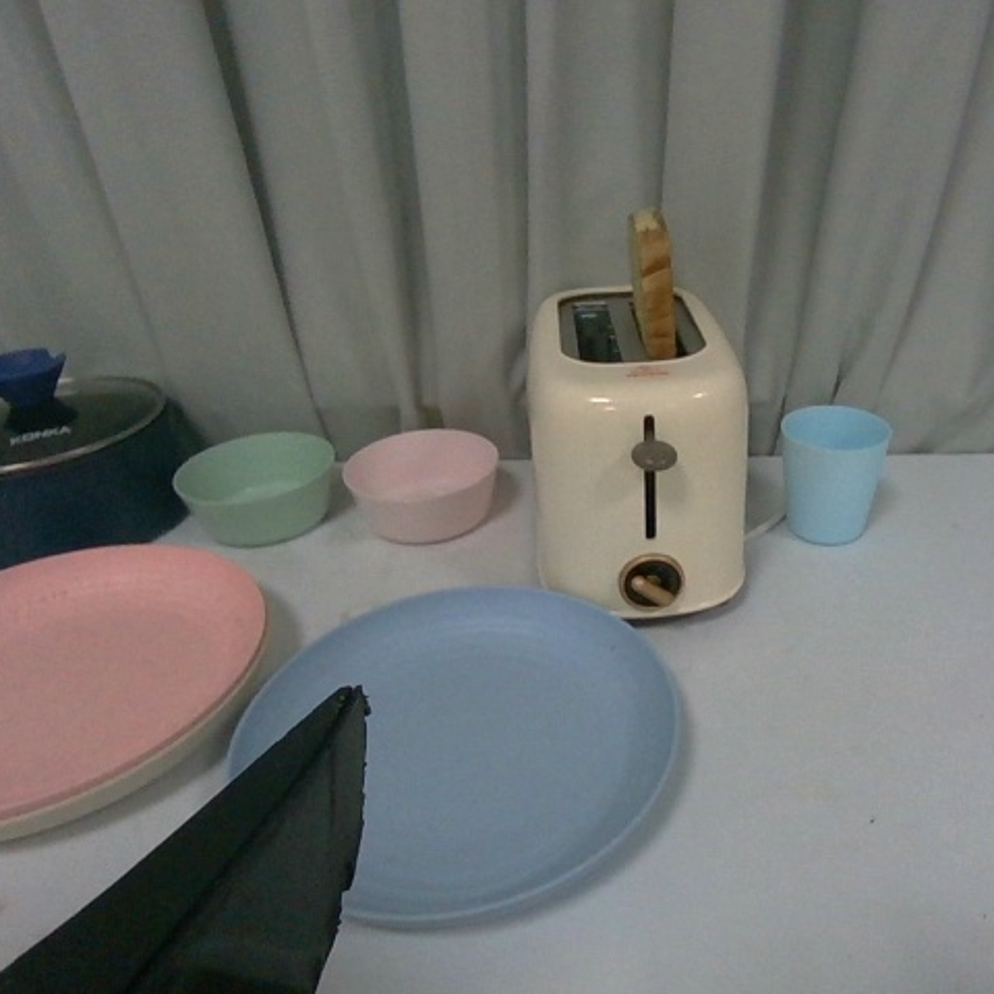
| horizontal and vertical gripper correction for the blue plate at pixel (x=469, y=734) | 0.081 m to the left / 0.258 m down |
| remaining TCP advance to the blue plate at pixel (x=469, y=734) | 0.247 m |
